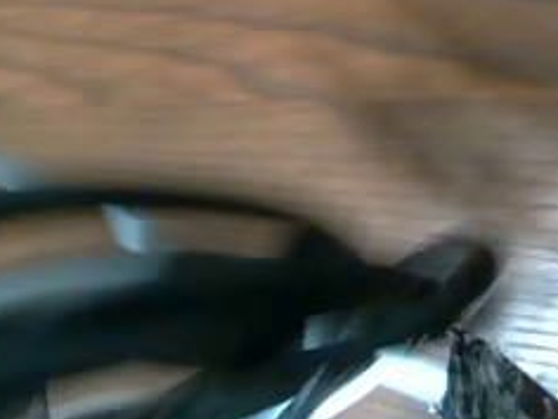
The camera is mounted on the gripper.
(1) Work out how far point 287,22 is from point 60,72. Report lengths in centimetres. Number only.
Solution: 12.0
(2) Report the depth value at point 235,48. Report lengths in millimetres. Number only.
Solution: 243
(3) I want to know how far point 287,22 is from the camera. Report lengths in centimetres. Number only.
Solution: 22.9
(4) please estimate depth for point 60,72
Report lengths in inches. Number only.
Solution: 12.0
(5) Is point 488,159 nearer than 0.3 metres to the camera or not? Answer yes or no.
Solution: yes
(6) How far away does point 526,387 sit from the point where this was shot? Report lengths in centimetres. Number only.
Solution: 8.9
